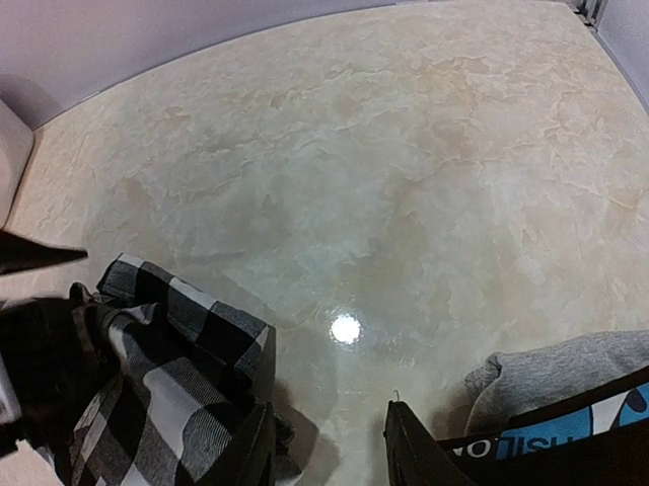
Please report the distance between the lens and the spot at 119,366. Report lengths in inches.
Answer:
~6.8 in
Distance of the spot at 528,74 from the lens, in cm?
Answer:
~27.4 cm
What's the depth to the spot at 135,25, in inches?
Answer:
~14.1 in
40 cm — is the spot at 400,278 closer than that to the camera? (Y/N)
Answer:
Y
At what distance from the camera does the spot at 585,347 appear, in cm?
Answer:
~16.6 cm
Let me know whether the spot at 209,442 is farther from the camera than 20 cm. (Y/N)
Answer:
N
